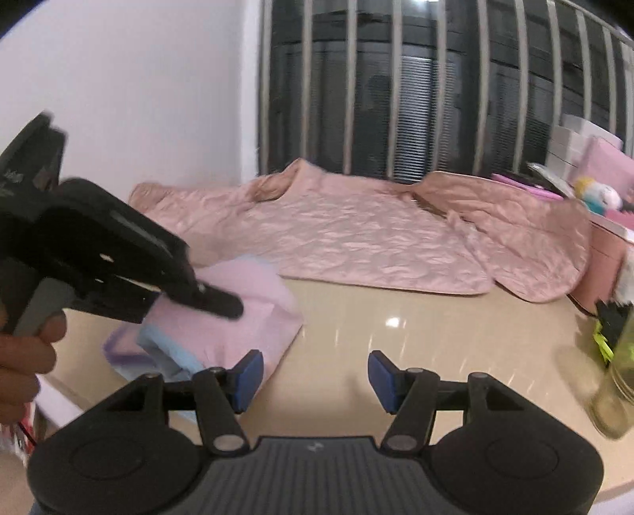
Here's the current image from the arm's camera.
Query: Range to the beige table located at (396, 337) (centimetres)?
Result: 29.2 centimetres
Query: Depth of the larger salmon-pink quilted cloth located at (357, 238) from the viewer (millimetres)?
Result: 510 millimetres
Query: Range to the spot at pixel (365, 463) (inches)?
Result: 1.9 inches
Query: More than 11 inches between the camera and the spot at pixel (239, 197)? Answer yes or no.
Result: yes
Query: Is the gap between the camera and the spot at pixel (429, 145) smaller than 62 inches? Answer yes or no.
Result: yes
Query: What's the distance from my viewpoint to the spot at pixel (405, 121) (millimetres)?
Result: 764 millimetres
